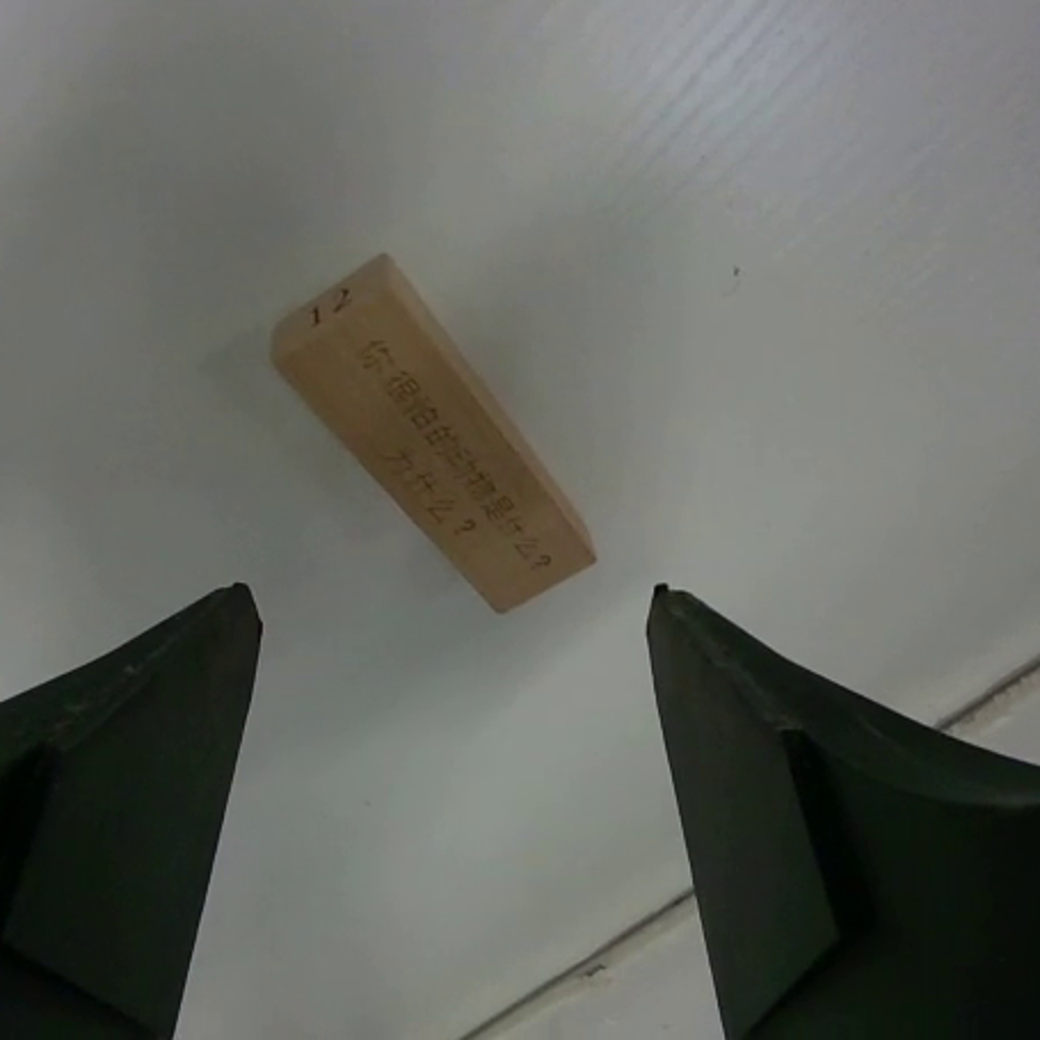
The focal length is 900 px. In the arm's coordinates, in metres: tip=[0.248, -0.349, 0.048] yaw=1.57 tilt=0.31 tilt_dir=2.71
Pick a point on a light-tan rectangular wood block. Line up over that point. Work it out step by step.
Light-tan rectangular wood block: pixel (371, 360)
Where the gripper would land: (433, 510)
Error right in the picture ≈ -0.009 m
Error up in the picture ≈ 0.034 m
Picture right, in the arm's axes = (cos(yaw), sin(yaw)) = (cos(1.57), sin(1.57)) = (0.001, 1.000)
Picture up, in the arm's axes = (-sin(yaw), cos(yaw)) = (-1.000, 0.001)
Move = error right × picture right + error up × picture up = -0.009 × (0.001, 1.000) + 0.034 × (-1.000, 0.001) = (-0.034, -0.009) m
Target = tip + move = (0.248, -0.349) + (-0.034, -0.009) = (0.214, -0.358) m
Distance to move = √((-0.034)² + (-0.009)²) = 0.035 m
Lined up already (within 0.02 m)? 0.035 ≥ 0.02, so no
